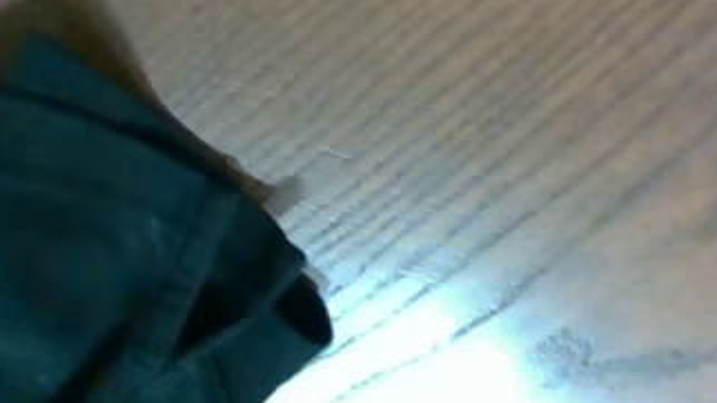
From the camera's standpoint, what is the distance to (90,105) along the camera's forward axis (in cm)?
17.3

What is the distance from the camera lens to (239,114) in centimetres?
18.3

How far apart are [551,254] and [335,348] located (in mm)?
64

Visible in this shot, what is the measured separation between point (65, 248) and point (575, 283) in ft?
0.46

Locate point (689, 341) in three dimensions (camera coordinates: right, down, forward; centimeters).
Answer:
(9.2, 4.0, 22.5)

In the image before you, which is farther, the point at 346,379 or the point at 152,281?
the point at 346,379

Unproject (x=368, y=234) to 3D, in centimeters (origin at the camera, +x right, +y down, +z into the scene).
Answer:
(0.2, 0.9, 19.9)

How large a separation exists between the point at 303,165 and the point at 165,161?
0.118ft

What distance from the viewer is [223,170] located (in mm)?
186

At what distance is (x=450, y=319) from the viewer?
0.691 feet

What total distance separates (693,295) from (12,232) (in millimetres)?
188

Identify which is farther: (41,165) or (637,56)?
(637,56)

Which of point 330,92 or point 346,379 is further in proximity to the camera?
point 346,379

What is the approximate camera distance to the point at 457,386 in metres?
0.22

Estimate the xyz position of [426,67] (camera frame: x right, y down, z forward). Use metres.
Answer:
(0.016, -0.033, 0.188)

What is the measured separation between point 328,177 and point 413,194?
2.3 centimetres

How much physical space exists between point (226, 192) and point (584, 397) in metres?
0.12

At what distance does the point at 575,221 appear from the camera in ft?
0.68

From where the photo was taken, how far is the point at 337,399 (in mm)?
213

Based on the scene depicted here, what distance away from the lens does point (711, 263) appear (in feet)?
0.72

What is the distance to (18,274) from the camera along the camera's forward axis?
18.1cm
